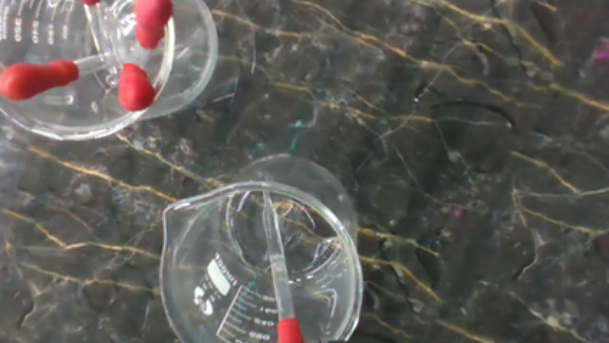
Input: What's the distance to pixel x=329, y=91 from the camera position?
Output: ~14.0 in.
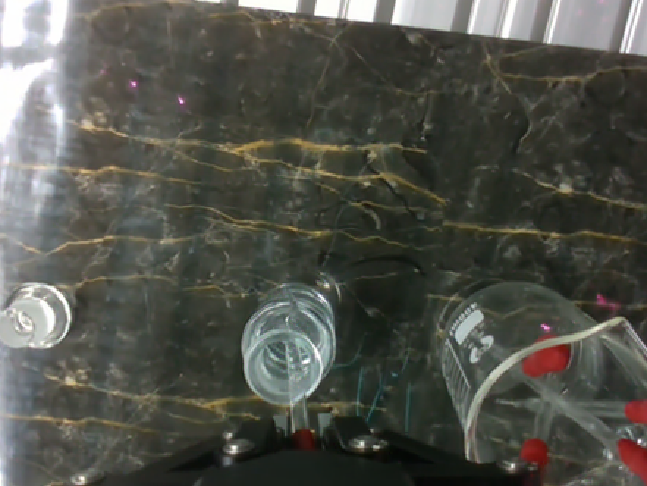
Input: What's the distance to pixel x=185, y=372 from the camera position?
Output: ~14.9 in.
